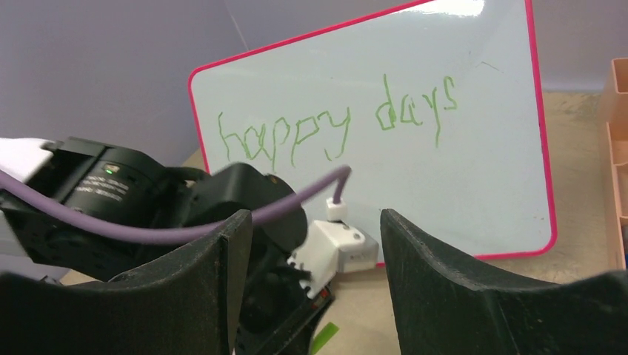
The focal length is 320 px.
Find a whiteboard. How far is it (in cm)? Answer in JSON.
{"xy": [398, 95], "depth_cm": 37.0}
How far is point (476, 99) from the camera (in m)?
0.347
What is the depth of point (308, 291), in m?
0.277
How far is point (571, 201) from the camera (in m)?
0.411
